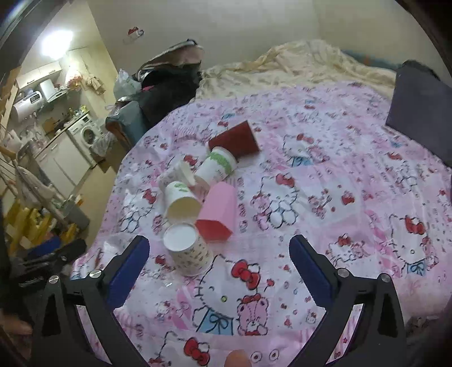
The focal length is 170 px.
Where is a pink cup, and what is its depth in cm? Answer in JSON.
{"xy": [219, 212], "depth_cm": 27.9}
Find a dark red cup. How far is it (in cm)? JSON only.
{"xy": [236, 140], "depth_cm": 40.9}
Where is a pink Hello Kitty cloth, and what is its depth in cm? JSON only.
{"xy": [325, 198], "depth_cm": 29.3}
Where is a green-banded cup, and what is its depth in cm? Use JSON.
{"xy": [217, 168], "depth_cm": 37.3}
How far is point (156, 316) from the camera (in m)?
0.202
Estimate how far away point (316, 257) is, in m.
0.079
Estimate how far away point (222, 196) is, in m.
0.312
